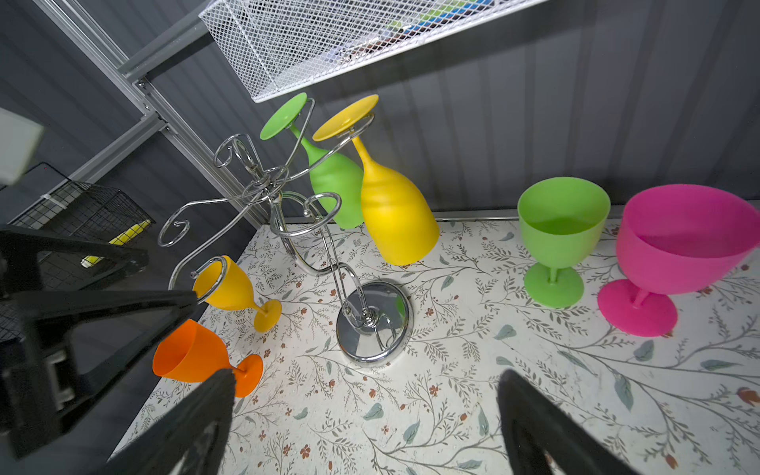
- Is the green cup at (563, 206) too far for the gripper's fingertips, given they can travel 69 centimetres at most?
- No.
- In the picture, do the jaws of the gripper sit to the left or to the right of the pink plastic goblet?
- Left.
